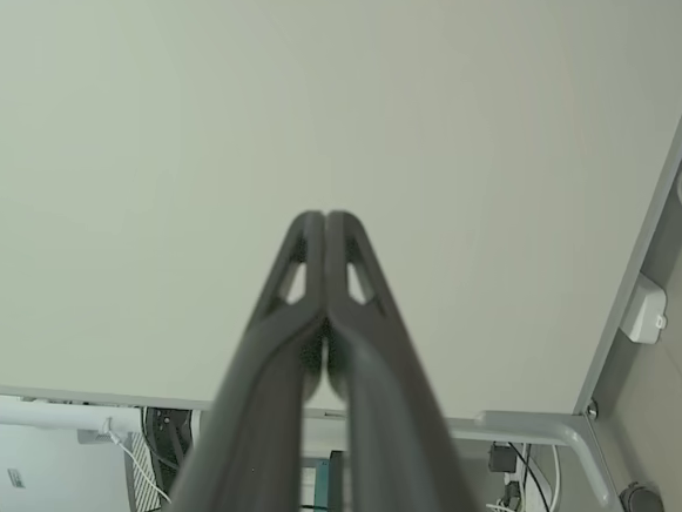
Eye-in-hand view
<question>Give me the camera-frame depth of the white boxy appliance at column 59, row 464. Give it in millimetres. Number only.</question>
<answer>1322</answer>
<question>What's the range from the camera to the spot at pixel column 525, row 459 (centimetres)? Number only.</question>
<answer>143.7</answer>
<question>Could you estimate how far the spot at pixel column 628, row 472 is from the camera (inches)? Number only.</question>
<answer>39.6</answer>
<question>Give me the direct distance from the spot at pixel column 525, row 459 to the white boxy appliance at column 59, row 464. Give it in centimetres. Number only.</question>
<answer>108.3</answer>
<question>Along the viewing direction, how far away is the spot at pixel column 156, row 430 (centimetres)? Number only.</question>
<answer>121.7</answer>
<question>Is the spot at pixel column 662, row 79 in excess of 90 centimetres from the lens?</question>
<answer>no</answer>
